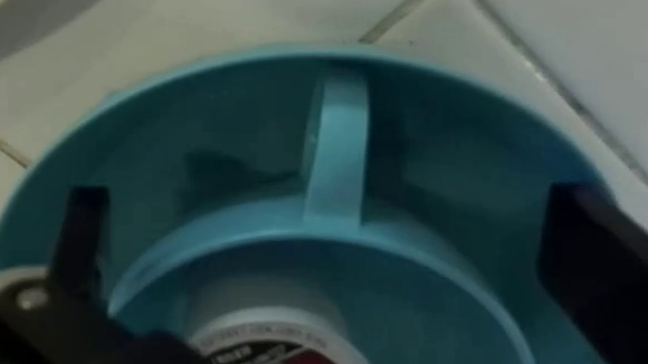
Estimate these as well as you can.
please estimate depth for point x=258, y=299 169 mm.
How far off is point x=558, y=295 from point x=601, y=291? 16 mm.
Where in the image can you see a white container? x=282, y=358
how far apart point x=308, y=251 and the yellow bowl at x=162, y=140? Can't see any yellow bowl.
The blue bowl at x=170, y=175 from point x=44, y=3, distance? 51 mm.
Do you see a blue cup anywhere? Answer yes or no. Yes.
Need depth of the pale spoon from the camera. Not visible.
